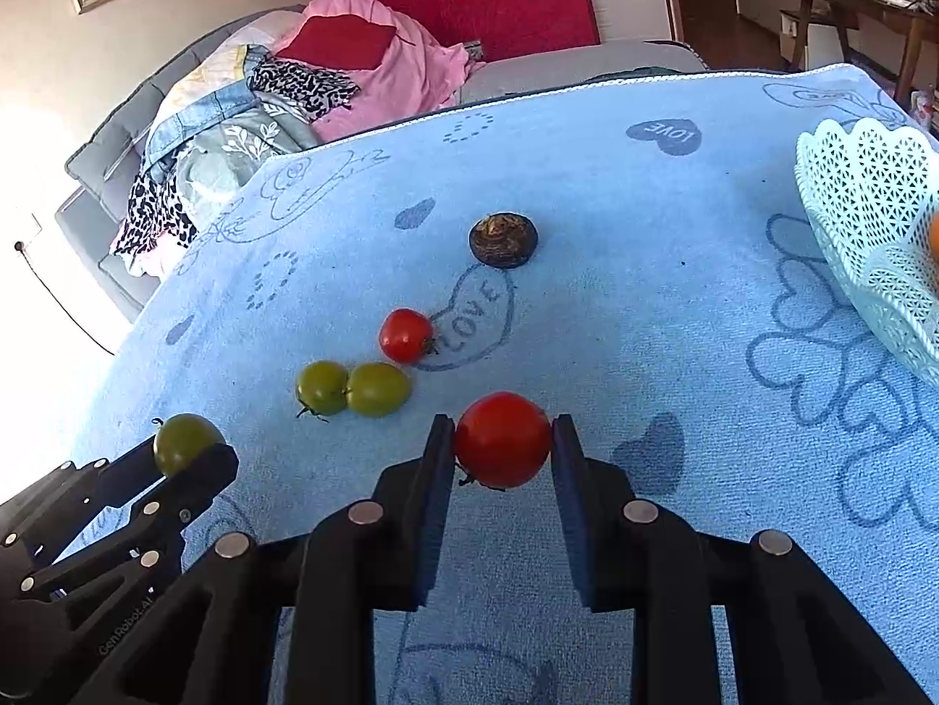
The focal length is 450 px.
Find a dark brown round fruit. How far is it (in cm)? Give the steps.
Location: (502, 240)
Edge pixels: (469, 240), (538, 240)
Size in pixels = 538 - 469 = 69 px
True size ≈ 4.1 cm
Depth = focal length × true size / size in pixels = 450 × 4.1 / 69 = 26.7 cm
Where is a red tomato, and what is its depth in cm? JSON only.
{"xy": [502, 432], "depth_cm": 11.6}
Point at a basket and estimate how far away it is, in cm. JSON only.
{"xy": [872, 188], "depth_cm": 19.5}
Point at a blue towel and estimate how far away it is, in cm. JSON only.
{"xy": [678, 311], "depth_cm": 21.2}
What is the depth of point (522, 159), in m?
0.36
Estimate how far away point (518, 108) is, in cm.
45.2
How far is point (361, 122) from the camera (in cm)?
118.3
